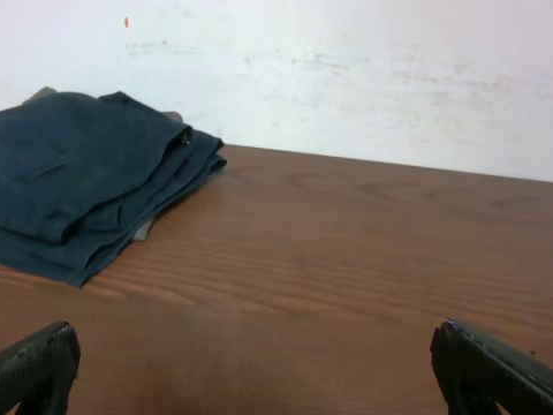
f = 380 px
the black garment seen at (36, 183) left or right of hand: Left
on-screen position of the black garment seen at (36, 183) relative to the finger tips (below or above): Above
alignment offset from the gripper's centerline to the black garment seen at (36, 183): 0.217 m left, 0.067 m down
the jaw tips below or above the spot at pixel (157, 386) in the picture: Above
